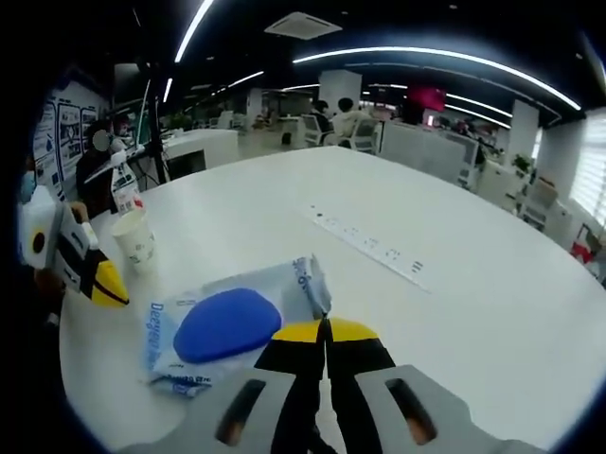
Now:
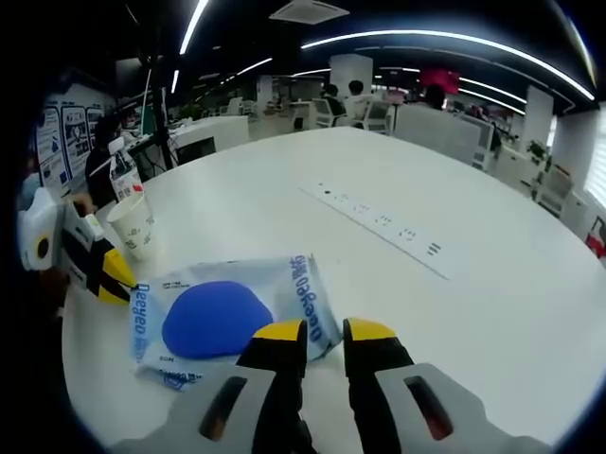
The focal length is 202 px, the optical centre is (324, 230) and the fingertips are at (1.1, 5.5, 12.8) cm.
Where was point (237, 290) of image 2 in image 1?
[247, 295]
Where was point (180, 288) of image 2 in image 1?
[193, 304]
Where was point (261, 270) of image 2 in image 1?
[267, 274]
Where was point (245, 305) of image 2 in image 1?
[256, 308]
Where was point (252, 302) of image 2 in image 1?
[262, 304]
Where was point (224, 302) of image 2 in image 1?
[236, 307]
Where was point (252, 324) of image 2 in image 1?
[263, 325]
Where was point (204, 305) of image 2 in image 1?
[218, 311]
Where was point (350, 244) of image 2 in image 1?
[343, 264]
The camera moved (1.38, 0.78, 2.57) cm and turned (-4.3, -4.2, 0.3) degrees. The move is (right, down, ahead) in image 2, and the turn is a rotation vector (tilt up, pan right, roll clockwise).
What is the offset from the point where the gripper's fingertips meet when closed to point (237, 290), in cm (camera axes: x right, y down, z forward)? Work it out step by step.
Match in image 1: (247, 295)
Lens distortion: small
With the camera's turn undone = (247, 295) rotated by (4.3, 4.2, -0.3) degrees = (265, 278)
Disparity in x = 265 − 237 = 28 px
Pixels from centre = 265 − 324 = -59 px
Depth = (focal length × move right − pixels from centre × move ahead) ÷ disparity = (202 × 1.38 − (-59) × 2.57) ÷ 28 = (278.76 − (-151.63)) ÷ 28 = 430.39 ÷ 28 = 15.4 cm
Right of the camera ≈ -7.4 cm
Down from the camera ≈ 5.2 cm
Offset = (right, down, depth) − fingertips = (-7.4, 5.2, 15.4) − (1.1, 5.5, 12.8) = (-8.5, -0.3, 2.6) cm
Between the fingers? no
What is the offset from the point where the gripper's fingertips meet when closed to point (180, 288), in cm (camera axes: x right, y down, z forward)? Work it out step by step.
Match in image 1: (193, 304)
Lens distortion: too large to triangulate
Depth ≈ 17.0 cm
Right of the camera ≈ -15.7 cm
Down from the camera ≈ 6.4 cm
Offset = (right, down, depth) − fingertips = (-15.7, 6.4, 17.0) − (1.1, 5.5, 12.8) = (-16.8, 0.9, 4.2) cm
Between the fingers? no
